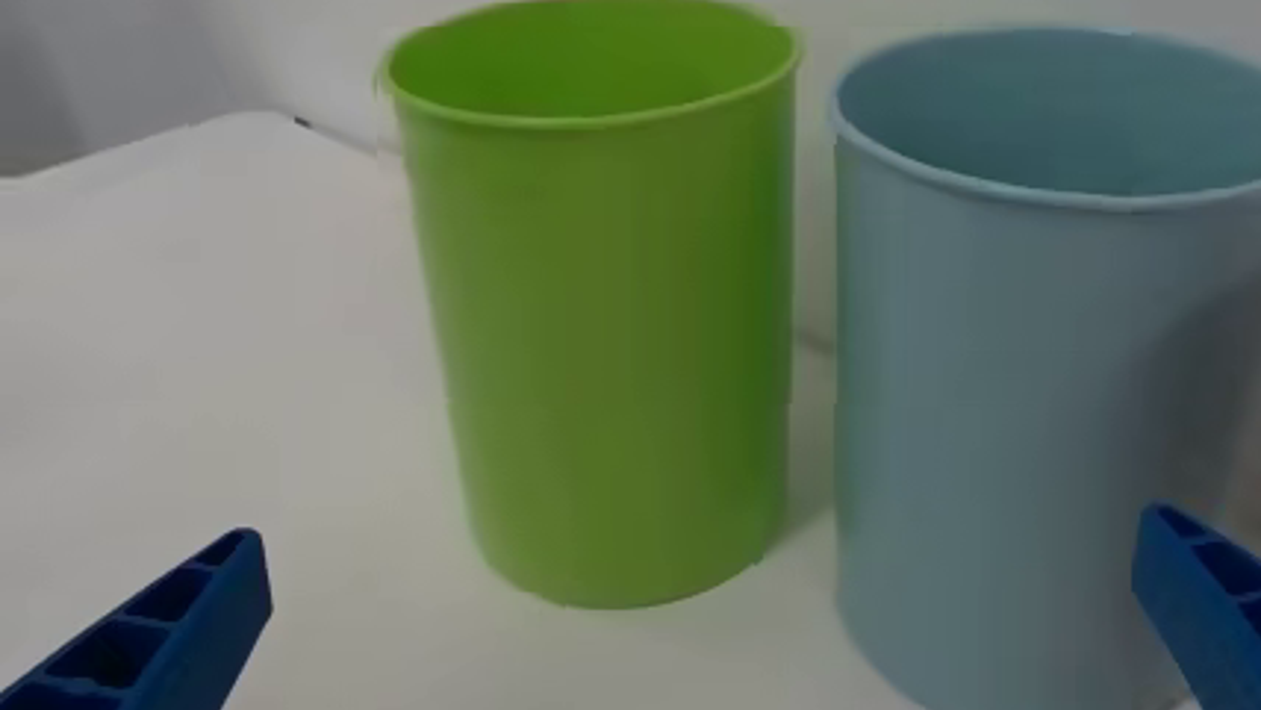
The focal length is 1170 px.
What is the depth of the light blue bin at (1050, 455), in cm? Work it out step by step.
Physical size: about 13.4 cm
Edges: (838, 387), (1244, 387)
Apparent size = 1244 - 838 = 406 px
Depth = focal length * physical size / apparent size = 1170 * 13.4 / 406 = 38.6 cm
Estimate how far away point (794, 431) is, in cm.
59.1
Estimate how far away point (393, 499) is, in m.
0.553
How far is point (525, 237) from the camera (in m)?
0.409
